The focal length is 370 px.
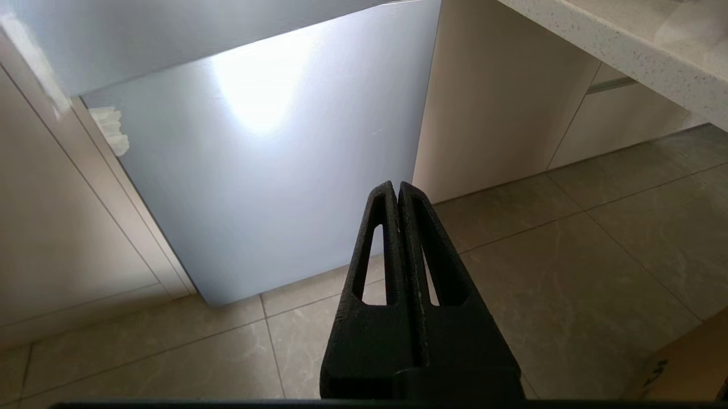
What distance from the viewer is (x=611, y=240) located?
1.34m

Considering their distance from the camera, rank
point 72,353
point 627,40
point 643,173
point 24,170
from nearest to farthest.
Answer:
point 627,40 → point 24,170 → point 72,353 → point 643,173

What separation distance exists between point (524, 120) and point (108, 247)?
1190mm

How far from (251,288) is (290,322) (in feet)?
0.49

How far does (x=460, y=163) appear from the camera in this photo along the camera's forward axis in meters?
1.18

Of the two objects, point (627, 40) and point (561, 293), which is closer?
point (627, 40)

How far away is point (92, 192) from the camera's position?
0.78 meters

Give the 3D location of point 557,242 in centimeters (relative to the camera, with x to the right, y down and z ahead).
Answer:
(68.7, 15.1, 132.2)

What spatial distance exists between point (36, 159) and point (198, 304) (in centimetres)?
57.4

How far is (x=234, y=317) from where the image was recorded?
1.08 meters

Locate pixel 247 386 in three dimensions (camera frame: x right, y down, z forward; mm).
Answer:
(-302, 484, 960)

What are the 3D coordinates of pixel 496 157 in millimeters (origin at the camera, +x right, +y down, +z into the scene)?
(438, -141, 1233)

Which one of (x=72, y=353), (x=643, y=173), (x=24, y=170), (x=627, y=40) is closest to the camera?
(x=627, y=40)

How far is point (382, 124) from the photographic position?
836 millimetres

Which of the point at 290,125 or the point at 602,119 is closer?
the point at 290,125

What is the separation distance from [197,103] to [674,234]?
1.66 metres

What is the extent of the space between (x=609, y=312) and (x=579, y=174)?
23.87 inches

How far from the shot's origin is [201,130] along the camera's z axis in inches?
26.77

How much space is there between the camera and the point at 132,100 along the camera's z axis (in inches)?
23.64

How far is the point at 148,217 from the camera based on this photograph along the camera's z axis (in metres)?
0.87

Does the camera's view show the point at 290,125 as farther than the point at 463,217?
No

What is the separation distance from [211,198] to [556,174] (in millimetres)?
1351

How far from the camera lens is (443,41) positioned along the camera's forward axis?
32.77 inches
